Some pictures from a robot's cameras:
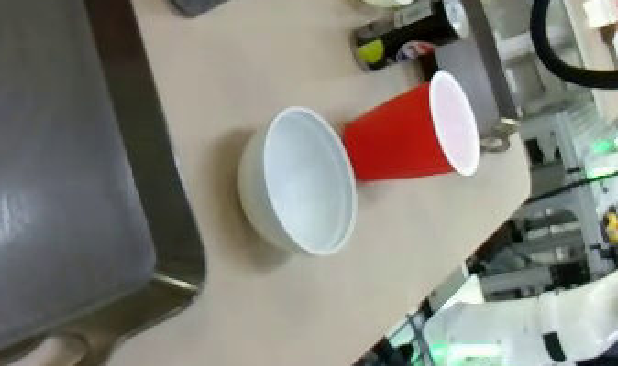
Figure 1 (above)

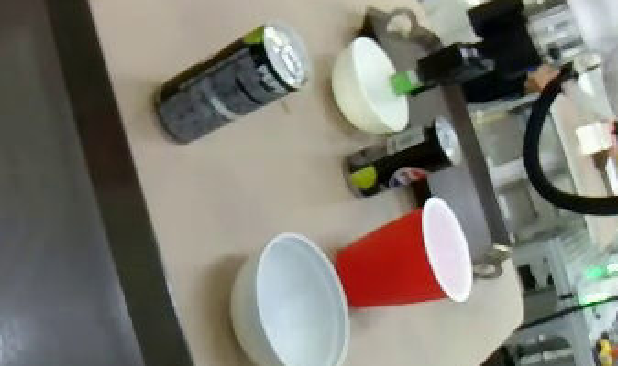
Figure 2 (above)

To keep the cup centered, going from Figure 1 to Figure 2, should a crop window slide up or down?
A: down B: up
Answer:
A
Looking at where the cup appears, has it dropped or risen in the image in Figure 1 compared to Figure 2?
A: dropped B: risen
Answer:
B
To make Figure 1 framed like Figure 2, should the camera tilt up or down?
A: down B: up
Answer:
B
